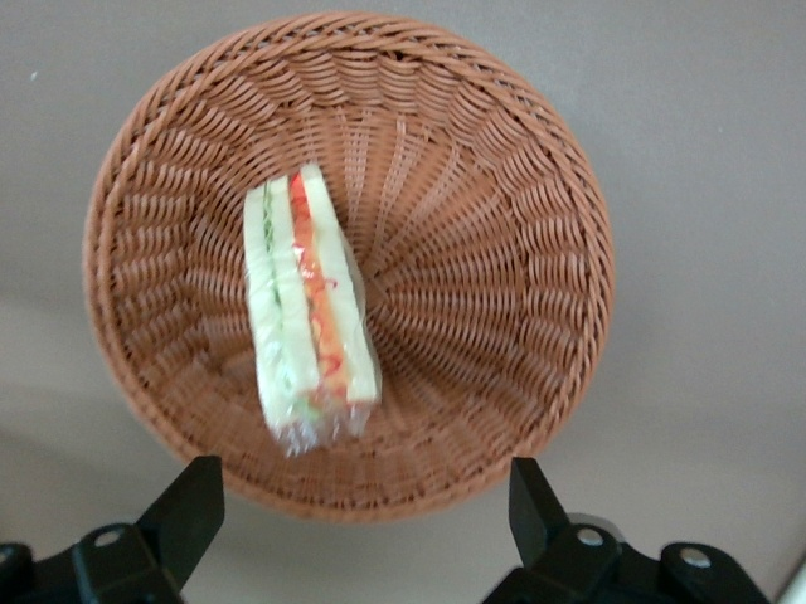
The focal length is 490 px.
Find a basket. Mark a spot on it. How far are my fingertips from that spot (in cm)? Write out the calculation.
Where the fingertips would meet: at (370, 465), depth ≈ 16.3 cm
Basket: at (462, 185), depth ≈ 29.6 cm
Ahead = object depth − fingertip depth = 29.6 − 16.3 = 13.3 cm
Right of the fingertips ≈ 4.6 cm
Down from the fingertips ≈ -12.7 cm
Straight-line distance = √(ahead² + right² + down²) = √(13.3² + 4.6² + (-12.7)²) = 19.0 cm
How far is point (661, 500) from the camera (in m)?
0.373
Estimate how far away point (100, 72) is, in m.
0.289
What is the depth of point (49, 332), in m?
0.339
